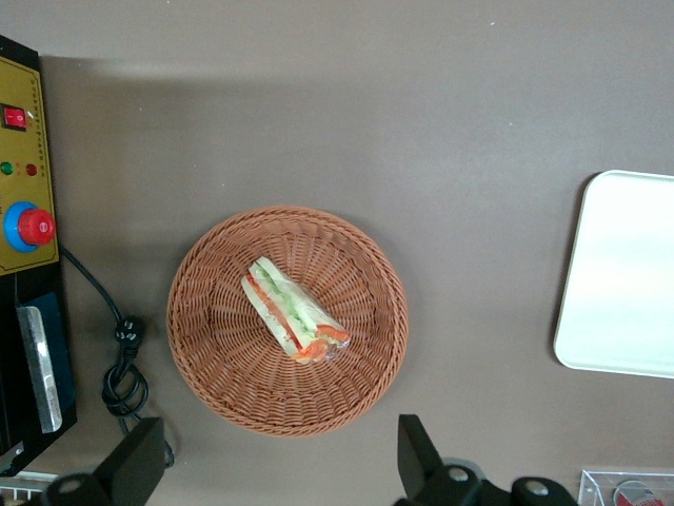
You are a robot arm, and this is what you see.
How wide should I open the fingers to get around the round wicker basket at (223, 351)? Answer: 11.4 inches
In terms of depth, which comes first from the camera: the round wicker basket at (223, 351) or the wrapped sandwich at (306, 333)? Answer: The wrapped sandwich
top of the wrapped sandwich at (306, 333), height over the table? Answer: 5.2 inches
